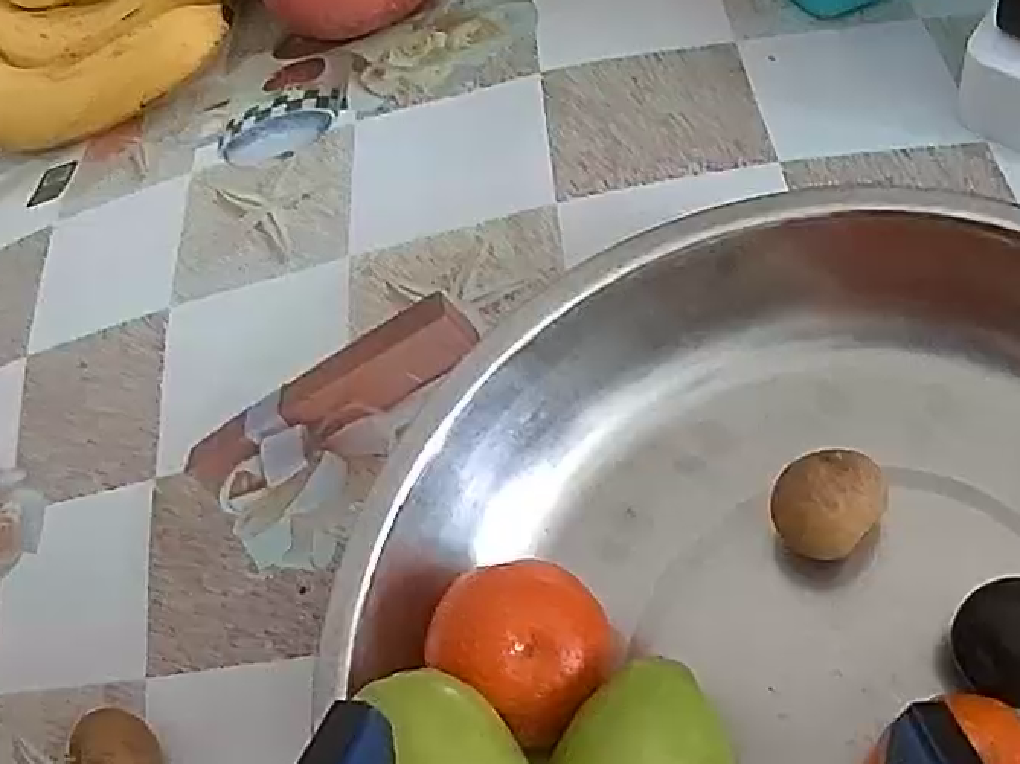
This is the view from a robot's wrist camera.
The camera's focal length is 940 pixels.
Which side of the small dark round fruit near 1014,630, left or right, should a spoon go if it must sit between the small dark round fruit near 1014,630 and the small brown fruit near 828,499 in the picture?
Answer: Left
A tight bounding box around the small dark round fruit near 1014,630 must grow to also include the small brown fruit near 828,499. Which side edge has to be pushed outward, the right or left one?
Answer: Left
